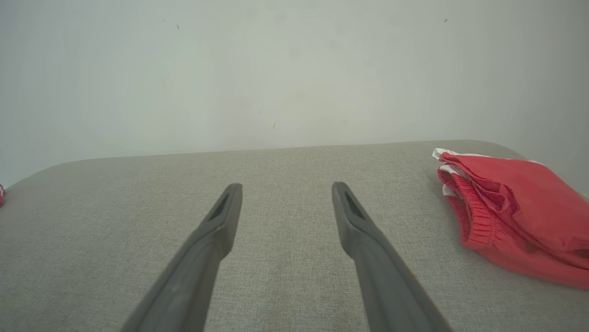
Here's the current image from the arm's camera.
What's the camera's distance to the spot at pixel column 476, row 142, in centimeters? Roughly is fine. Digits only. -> 44
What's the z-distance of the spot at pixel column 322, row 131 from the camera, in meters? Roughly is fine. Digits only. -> 0.59
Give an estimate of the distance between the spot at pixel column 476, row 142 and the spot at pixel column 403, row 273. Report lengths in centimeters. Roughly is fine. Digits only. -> 51
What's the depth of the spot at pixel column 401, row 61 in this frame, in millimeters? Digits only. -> 491
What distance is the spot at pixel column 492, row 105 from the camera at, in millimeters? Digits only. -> 515
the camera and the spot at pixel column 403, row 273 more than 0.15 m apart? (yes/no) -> No
